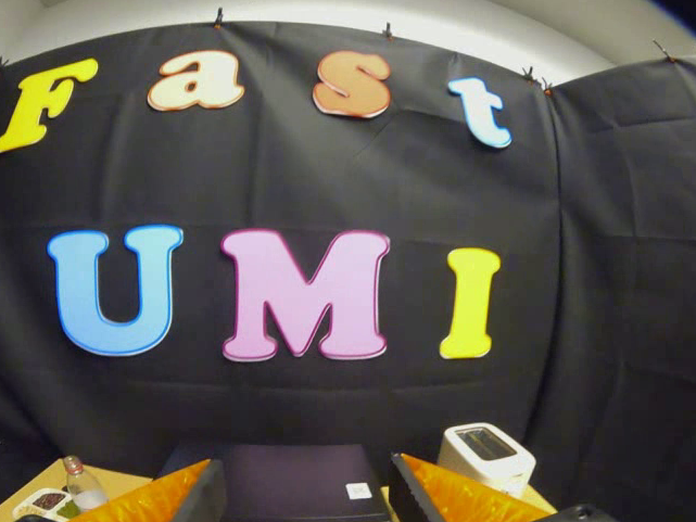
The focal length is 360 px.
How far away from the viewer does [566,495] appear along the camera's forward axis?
68.8cm

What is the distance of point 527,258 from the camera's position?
2.994 ft

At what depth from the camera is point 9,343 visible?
54.4cm

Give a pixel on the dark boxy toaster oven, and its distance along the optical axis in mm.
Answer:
(289, 514), 312 mm

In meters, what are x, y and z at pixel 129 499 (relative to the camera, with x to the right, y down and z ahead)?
(-0.071, 0.089, 0.075)

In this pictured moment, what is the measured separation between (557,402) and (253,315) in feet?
3.007

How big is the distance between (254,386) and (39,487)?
0.614 m

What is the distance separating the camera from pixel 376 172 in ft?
2.679

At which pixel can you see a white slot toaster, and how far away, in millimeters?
(486,457), 499 millimeters

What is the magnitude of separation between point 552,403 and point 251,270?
957 millimetres

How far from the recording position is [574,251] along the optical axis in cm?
92.6

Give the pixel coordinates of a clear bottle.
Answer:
(83, 483)

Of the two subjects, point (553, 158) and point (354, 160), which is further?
point (553, 158)

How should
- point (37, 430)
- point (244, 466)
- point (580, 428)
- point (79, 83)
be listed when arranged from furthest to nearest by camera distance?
point (580, 428), point (79, 83), point (37, 430), point (244, 466)

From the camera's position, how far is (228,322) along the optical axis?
0.702 meters

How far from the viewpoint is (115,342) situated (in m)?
0.633

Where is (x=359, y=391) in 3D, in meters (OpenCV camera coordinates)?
(0.032, 0.335, 0.755)

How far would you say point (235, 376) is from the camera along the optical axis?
2.272 ft

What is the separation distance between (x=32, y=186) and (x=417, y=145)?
3.181 ft

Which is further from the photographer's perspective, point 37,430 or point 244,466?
point 37,430
